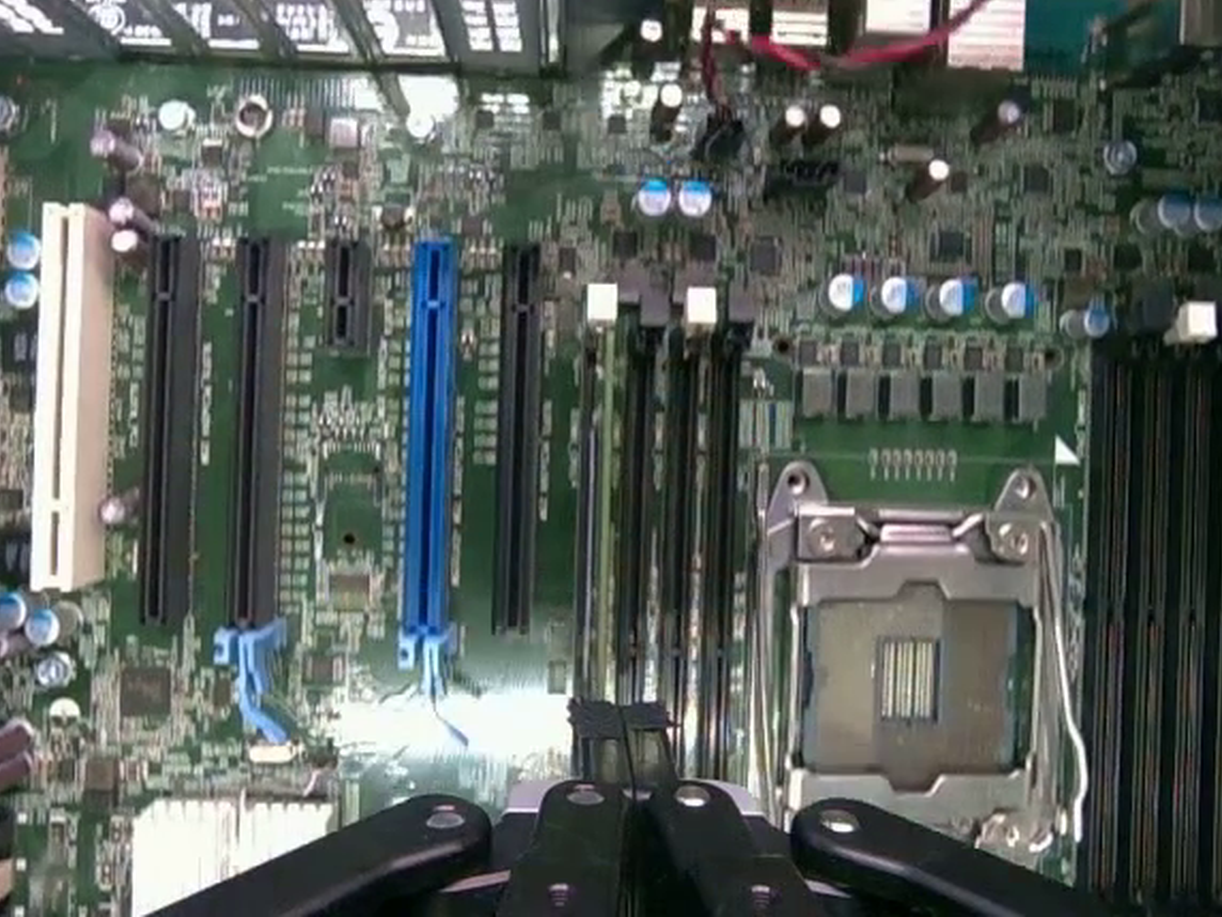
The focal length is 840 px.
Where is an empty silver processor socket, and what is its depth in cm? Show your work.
Pixel: (919, 672)
Endpoints: (756, 656), (1069, 668)
Size in pixels = sqrt((1069 - 756)^2 + (668 - 656)^2) = 313 px
Physical size: about 7.7 cm
Distance = focal length * physical size / size in pixels = 840 * 7.7 / 313 = 20.7 cm
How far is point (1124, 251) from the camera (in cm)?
20.5
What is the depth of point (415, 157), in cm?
20.2
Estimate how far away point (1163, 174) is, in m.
0.21
